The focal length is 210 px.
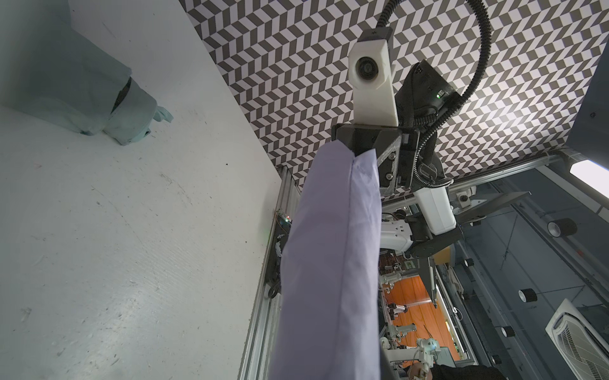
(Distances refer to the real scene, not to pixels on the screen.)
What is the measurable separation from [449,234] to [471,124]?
1.287 ft

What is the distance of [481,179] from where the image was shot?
2.404 ft

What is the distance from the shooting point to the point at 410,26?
50.1cm

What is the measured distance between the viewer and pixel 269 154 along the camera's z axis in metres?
0.715

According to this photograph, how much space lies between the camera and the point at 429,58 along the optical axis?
0.539 metres

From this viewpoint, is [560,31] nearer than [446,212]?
No

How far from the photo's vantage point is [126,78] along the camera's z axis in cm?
21.0

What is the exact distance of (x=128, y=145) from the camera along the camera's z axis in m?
0.255

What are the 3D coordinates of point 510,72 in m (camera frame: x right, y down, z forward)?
(0.498, -0.328, 0.564)

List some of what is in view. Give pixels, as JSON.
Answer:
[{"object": "sleeve", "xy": [329, 263]}]

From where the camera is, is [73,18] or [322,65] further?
[322,65]

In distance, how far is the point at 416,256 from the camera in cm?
49.0

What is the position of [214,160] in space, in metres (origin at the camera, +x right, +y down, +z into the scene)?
(-0.201, -0.074, 0.398)

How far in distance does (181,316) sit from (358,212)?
290mm

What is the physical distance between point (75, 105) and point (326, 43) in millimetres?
511

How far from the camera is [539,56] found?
0.543m

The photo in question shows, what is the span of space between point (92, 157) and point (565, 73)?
3.281ft

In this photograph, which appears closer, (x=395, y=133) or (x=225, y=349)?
(x=395, y=133)
